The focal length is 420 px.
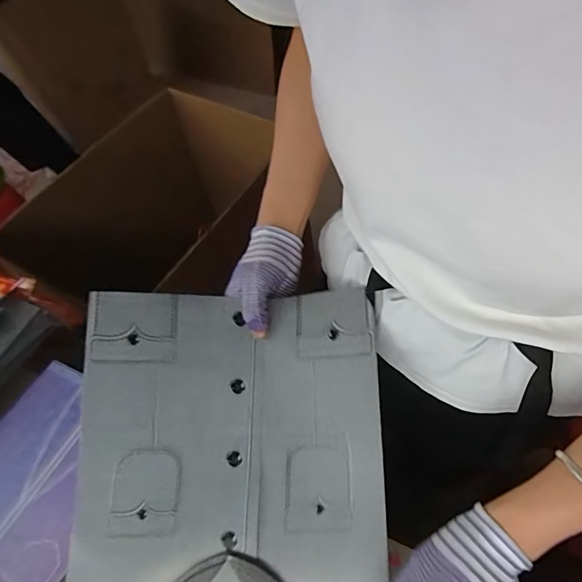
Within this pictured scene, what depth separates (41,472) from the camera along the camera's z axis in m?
0.544

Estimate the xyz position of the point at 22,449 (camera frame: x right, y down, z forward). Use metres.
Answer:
(-0.336, 0.206, 0.555)

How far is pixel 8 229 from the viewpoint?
38.84 inches

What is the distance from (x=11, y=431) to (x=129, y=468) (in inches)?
10.51

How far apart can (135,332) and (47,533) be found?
0.980 ft

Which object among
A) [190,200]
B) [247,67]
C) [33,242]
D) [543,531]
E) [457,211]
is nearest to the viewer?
[457,211]

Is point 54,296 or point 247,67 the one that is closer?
point 54,296

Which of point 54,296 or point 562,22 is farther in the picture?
point 54,296

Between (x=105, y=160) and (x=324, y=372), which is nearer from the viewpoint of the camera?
(x=324, y=372)

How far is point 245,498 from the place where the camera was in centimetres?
37.0

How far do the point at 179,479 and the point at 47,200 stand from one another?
0.879m

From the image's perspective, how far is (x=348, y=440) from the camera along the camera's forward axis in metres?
0.374

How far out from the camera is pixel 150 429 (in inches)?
15.82

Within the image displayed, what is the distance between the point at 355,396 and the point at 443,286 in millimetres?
139

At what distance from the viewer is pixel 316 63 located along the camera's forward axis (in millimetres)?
261

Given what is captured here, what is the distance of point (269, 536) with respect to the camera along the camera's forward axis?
0.353m

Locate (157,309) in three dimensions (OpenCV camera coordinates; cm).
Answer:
(-12.6, 2.3, 43.0)

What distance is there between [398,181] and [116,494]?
35.9 cm

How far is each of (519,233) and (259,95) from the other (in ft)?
6.852

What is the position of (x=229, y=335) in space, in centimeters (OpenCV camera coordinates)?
(-5.9, 4.8, 43.0)

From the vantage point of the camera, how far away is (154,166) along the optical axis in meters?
1.268

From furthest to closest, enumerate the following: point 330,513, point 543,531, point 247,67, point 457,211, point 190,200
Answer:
point 247,67 → point 190,200 → point 330,513 → point 543,531 → point 457,211

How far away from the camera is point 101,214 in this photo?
1171 mm
